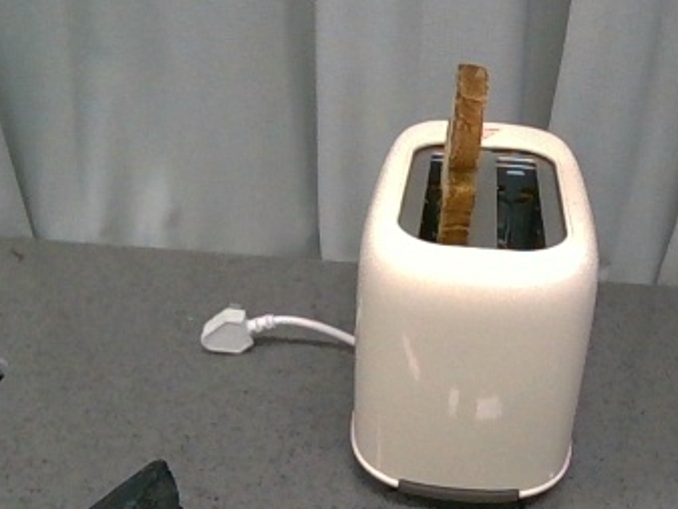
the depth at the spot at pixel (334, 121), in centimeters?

68.8 cm

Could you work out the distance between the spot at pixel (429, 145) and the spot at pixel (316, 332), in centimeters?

18.6 cm

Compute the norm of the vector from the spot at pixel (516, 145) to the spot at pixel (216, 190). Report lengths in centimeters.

30.8 cm

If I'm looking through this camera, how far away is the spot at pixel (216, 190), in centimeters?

74.2 cm

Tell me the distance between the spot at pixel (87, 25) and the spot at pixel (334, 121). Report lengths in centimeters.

21.1 cm

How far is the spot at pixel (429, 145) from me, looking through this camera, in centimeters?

52.6 cm

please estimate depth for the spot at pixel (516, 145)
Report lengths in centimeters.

53.1 cm

